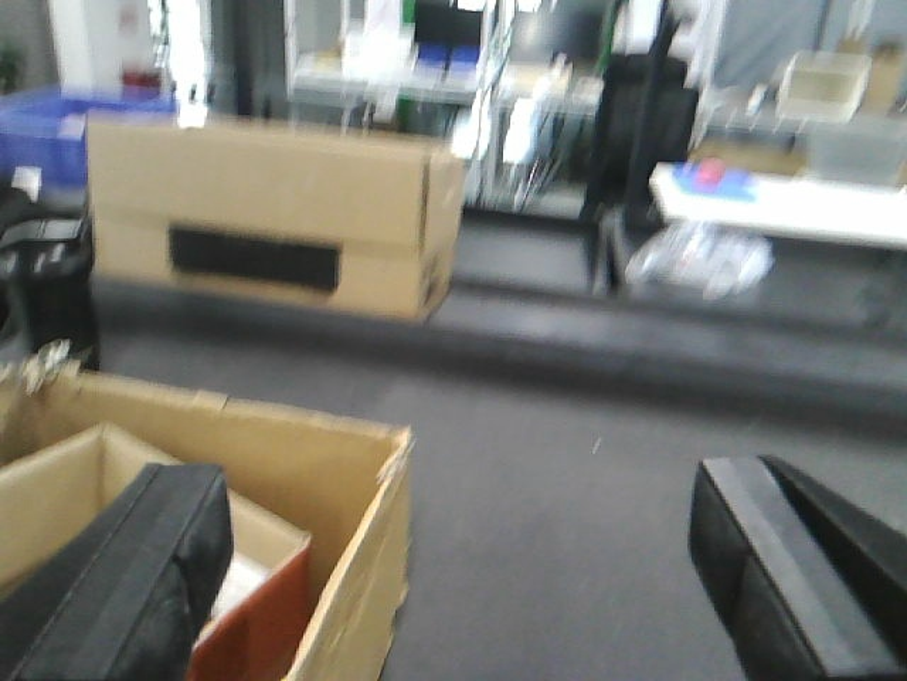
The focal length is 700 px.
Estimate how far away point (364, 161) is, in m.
0.903
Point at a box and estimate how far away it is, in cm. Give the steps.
Pixel: (306, 216)
Edges: (90, 192), (457, 232)
Apparent size = √((457 - 90)² + (232 - 192)²) = 369 px
Real size ≈ 51.7 cm
Distance = focal length × real size / apparent size = 700 × 51.7 / 369 = 98.1 cm
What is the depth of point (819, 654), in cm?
7.0
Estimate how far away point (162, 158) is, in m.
0.942
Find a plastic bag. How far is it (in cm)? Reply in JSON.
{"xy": [710, 258], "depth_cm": 160.4}
